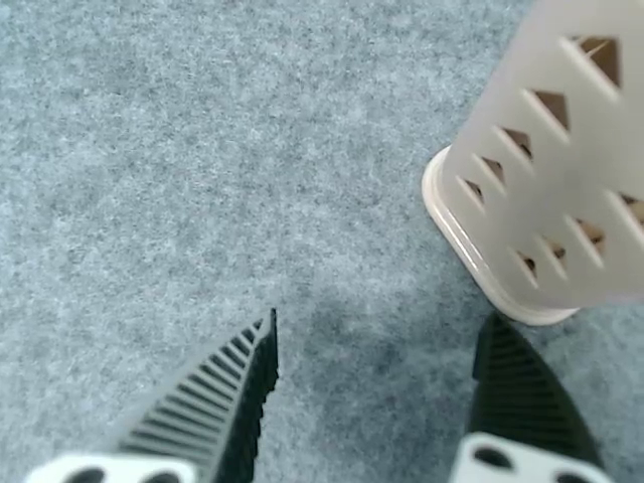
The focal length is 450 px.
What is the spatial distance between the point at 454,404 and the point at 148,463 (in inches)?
3.70

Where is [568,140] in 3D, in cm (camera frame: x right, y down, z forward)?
(4.5, -1.9, 8.3)

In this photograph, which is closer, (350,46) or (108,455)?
(108,455)

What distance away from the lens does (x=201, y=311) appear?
141 millimetres

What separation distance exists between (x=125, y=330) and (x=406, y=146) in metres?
0.11

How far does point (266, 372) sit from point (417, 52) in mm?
120

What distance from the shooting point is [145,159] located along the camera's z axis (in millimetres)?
152

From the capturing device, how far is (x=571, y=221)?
93 millimetres

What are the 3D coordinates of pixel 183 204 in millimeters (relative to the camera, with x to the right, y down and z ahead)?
(-45, -13, 149)

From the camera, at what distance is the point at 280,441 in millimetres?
133

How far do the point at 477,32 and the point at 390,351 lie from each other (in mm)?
116

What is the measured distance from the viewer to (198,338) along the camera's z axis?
0.14 m

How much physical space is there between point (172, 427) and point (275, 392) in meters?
0.06

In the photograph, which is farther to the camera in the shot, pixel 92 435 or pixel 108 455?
pixel 92 435

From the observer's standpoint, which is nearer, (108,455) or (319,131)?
(108,455)

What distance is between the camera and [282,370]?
138 mm

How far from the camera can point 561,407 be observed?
0.09 metres

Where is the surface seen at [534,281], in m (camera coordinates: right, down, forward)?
(0.056, 0.010, 0.119)

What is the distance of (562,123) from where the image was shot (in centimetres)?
8.6

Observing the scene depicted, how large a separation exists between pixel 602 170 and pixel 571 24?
2.5 cm

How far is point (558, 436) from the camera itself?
0.08 m
